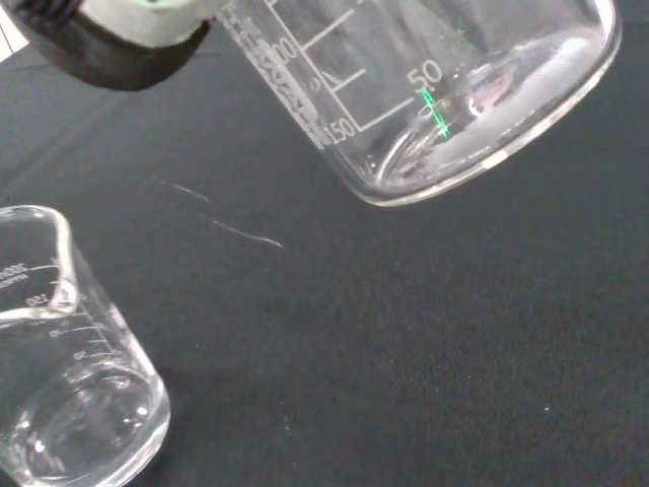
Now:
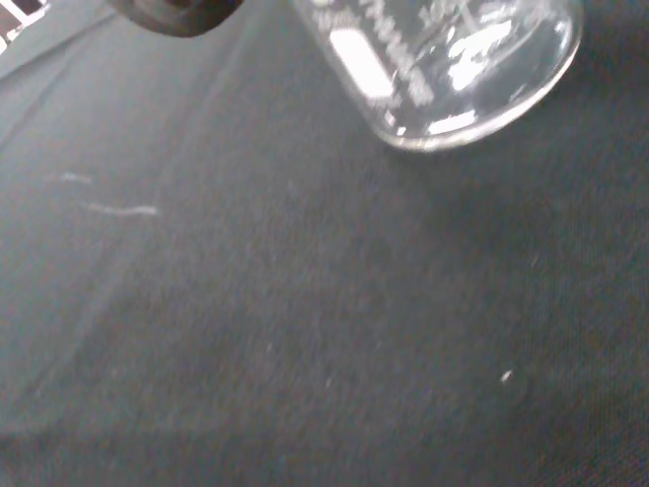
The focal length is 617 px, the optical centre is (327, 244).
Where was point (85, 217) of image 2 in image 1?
[210, 228]
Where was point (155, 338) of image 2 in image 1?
[298, 334]
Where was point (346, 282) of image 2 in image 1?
[445, 336]
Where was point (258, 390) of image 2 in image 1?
[386, 384]
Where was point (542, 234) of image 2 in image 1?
[570, 343]
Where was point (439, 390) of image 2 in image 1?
[508, 409]
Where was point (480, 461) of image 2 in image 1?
[530, 446]
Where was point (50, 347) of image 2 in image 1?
[198, 318]
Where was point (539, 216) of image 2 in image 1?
[569, 333]
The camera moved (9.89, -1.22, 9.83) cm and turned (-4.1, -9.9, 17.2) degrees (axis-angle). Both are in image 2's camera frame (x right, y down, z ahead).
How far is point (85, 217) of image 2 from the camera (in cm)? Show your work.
Same point in image 1: (210, 228)
Lens distortion: small
Corrected for the turn = (210, 228) rotated by (4.1, 9.9, -17.2) degrees = (310, 204)
Parallax in x = 310 - 85 = 225 px
Pixels from centre = 310 - 327 = -17 px
Depth = (focal length · move right - pixels from centre · move ahead) / parallax = (617 · 9.89 - (-17) · 9.83) / 225 = (6102.13 - (-167.11)) / 225 = 6269.24 / 225 = 27.9 cm
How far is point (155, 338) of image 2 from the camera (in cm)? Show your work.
Same point in image 1: (298, 334)
Lens distortion: small
Corrected for the turn = (298, 334) rotated by (4.1, 9.9, -17.2) degrees = (425, 279)
Parallax in x = 425 - 155 = 270 px
Pixels from centre = 425 - 327 = 98 px
Depth = (focal length · move right - pixels from centre · move ahead) / parallax = (617 · 9.89 - 98 · 9.83) / 270 = (6102.13 - 963.34) / 270 = 5138.79 / 270 = 19.0 cm
